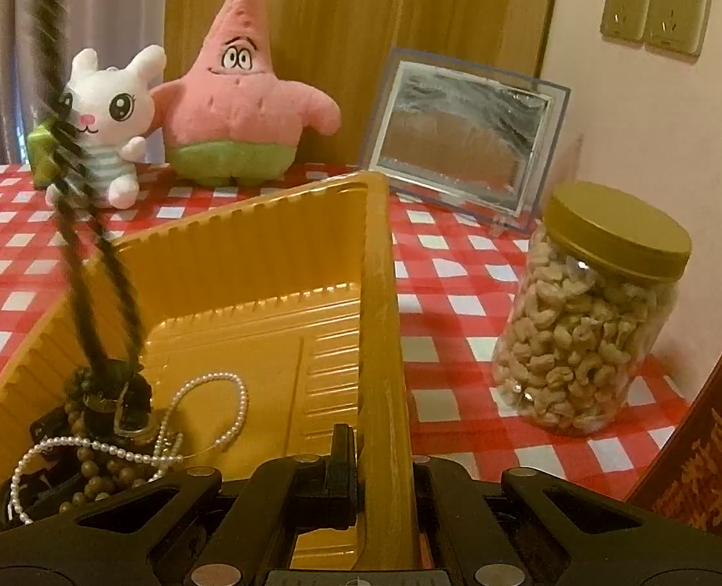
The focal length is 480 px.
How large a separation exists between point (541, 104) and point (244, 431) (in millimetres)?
444

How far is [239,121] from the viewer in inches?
18.55

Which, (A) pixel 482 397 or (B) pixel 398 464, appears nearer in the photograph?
(B) pixel 398 464

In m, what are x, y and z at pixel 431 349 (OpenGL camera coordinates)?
(0.050, -0.039, -0.337)

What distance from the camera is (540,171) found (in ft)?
1.57

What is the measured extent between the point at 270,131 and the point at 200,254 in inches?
10.54

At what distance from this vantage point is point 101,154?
0.43m

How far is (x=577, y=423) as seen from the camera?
0.887 feet

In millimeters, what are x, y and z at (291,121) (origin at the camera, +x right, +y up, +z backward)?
(-77, 192, -511)

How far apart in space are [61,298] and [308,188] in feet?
0.51

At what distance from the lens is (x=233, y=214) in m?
0.27

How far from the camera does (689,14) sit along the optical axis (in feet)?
0.94

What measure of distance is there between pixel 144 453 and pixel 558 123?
0.48m

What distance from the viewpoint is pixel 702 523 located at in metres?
0.14

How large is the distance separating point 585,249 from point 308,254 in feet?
0.50

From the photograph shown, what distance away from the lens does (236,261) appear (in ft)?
0.92

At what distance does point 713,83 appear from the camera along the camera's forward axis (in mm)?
281

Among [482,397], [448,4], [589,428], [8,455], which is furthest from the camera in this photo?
[448,4]

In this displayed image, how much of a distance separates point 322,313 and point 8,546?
21.9 centimetres

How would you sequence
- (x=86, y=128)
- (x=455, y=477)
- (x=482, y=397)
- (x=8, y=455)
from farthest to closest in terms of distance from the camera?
(x=86, y=128) > (x=482, y=397) > (x=8, y=455) > (x=455, y=477)

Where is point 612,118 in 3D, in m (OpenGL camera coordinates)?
(0.260, 0.185, -0.430)

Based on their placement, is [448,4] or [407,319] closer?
[407,319]

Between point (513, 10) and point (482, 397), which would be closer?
point (482, 397)
